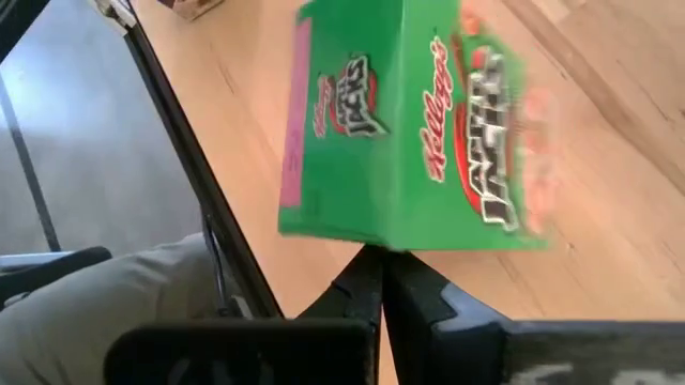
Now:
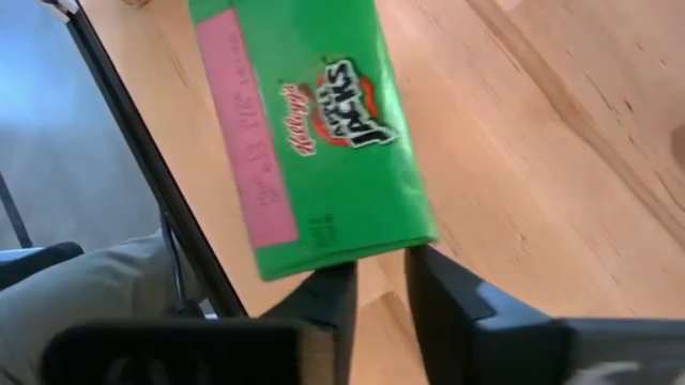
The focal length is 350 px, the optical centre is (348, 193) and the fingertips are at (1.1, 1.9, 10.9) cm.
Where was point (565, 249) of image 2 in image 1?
[618, 260]
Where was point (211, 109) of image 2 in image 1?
[257, 115]
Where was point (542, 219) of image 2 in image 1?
[591, 228]
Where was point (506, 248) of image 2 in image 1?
[555, 256]
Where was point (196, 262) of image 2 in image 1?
[235, 263]
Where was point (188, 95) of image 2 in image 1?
[237, 102]
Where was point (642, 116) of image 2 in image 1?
out of view
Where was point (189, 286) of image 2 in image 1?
[229, 286]
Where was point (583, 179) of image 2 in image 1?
[635, 187]
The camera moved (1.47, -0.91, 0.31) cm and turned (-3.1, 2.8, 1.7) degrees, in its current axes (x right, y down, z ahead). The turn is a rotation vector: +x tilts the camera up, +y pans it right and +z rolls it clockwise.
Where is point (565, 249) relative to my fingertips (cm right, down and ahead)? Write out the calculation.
In image 1: (618, 260)
Lens distortion: small
Corrected for the turn = (618, 260) rotated by (3.1, -2.8, -1.7) degrees = (591, 231)
Disparity in x = 591 − 565 = 26 px
Pixels from centre = 591 − 348 = 243 px
Depth = (focal length × move right − pixels from centre × move ahead) ÷ disparity = (350 × 1.47 − 243 × 0.31) ÷ 26 = (514.5 − 75.33) ÷ 26 = 439.17 ÷ 26 = 16.9 cm
Right of the camera = (x − centre x) × depth ÷ focal length = (565 − 348) × 16.9 ÷ 350 = 10.5 cm
Down from the camera = (y − centre y) × depth ÷ focal length = (249 − 193) × 16.9 ÷ 350 = 2.7 cm
Offset = (right, down, depth) − fingertips = (10.5, 2.7, 16.9) − (1.1, 1.9, 10.9) = (9.4, 0.8, 6.0) cm
Between the fingers? no
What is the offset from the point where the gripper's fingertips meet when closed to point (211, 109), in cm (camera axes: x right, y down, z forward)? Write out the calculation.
In image 1: (257, 115)
Lens distortion: small
Corrected for the turn = (257, 115) rotated by (3.1, -2.8, -1.7) degrees = (234, 97)
Disparity in x = 234 − 211 = 23 px
Pixels from centre = 234 − 348 = -114 px
Depth = (focal length × move right − pixels from centre × move ahead) ÷ disparity = (350 × 1.47 − (-114) × 0.31) ÷ 23 = (514.5 − (-35.34)) ÷ 23 = 549.84 ÷ 23 = 23.9 cm
Right of the camera ≈ -9.5 cm
Down from the camera ≈ -5.8 cm
Offset = (right, down, depth) − fingertips = (-9.5, -5.8, 23.9) − (1.1, 1.9, 10.9) = (-10.6, -7.7, 13.0) cm
Between the fingers? no
